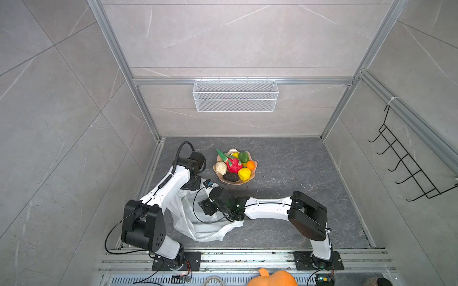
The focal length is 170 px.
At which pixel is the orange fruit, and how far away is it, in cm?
(251, 164), 97.1 cm
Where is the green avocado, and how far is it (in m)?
(243, 155), 0.988 m
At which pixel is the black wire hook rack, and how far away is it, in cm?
(429, 190), 59.4 cm
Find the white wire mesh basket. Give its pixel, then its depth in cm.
(208, 98), 95.2 cm
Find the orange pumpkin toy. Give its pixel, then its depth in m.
(278, 278), 0.651 m
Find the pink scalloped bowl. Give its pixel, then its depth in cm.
(234, 150), 106.7 cm
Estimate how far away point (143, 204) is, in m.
0.456
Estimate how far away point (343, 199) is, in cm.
93.6
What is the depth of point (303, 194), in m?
0.520
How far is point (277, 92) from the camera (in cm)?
86.2
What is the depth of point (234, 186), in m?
0.984
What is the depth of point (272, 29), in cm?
75.9
